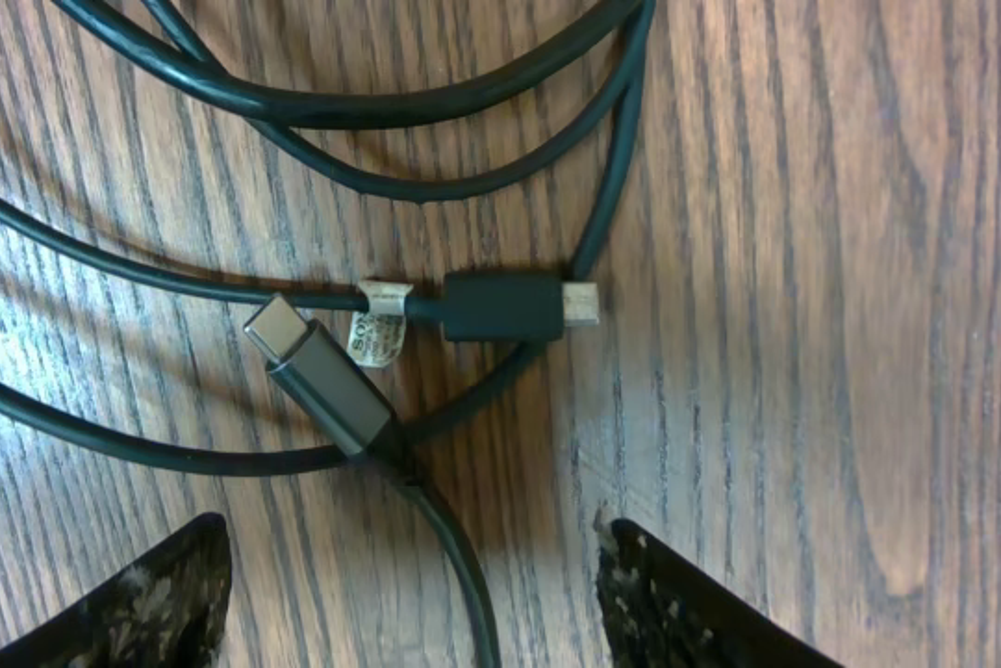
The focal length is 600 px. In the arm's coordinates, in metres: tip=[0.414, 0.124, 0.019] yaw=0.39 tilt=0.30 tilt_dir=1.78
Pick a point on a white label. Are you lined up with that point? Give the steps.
White label: pixel (382, 320)
Spot straight below the gripper: (409, 490)
Error right in the picture ≈ -0.005 m
Error up in the picture ≈ 0.033 m
Picture right, in the arm's axes = (cos(yaw), sin(yaw)) = (cos(0.39), sin(0.39)) = (0.925, 0.380)
Picture up, in the arm's axes = (-sin(yaw), cos(yaw)) = (-0.380, 0.925)
Move = error right × picture right + error up × picture up = -0.005 × (0.925, 0.380) + 0.033 × (-0.380, 0.925) = (-0.017, 0.029) m
Target = tip + move = (0.414, 0.124) + (-0.017, 0.029) = (0.397, 0.153) m
Distance to move = √((-0.017)² + 0.029²) = 0.034 m
Lined up (within 0.02 m)? 0.034 ≥ 0.02, so no
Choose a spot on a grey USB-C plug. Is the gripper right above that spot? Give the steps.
Grey USB-C plug: pixel (317, 379)
Spot straight below the gripper: (409, 490)
Error right in the picture ≈ -0.016 m
Error up in the picture ≈ 0.024 m
Picture right, in the arm's axes = (cos(yaw), sin(yaw)) = (cos(0.39), sin(0.39)) = (0.925, 0.380)
Picture up, in the arm's axes = (-sin(yaw), cos(yaw)) = (-0.380, 0.925)
Move = error right × picture right + error up × picture up = -0.016 × (0.925, 0.380) + 0.024 × (-0.380, 0.925) = (-0.024, 0.016) m
Target = tip + move = (0.414, 0.124) + (-0.024, 0.016) = (0.390, 0.140) m
Distance to move = √((-0.024)² + 0.016²) = 0.029 m
Lined up (within 0.02 m)? 0.029 ≥ 0.02, so no
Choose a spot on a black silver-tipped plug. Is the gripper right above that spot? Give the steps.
Black silver-tipped plug: pixel (523, 303)
Spot straight below the gripper: (409, 490)
Error right in the picture ≈ 0.021 m
Error up in the picture ≈ 0.037 m
Picture right, in the arm's axes = (cos(yaw), sin(yaw)) = (cos(0.39), sin(0.39)) = (0.925, 0.380)
Picture up, in the arm's axes = (-sin(yaw), cos(yaw)) = (-0.380, 0.925)
Move = error right × picture right + error up × picture up = 0.021 × (0.925, 0.380) + 0.037 × (-0.380, 0.925) = (0.005, 0.042) m
Target = tip + move = (0.414, 0.124) + (0.005, 0.042) = (0.419, 0.166) m
Distance to move = √(0.005² + 0.042²) = 0.042 m
Lined up (within 0.02 m)? 0.042 ≥ 0.02, so no
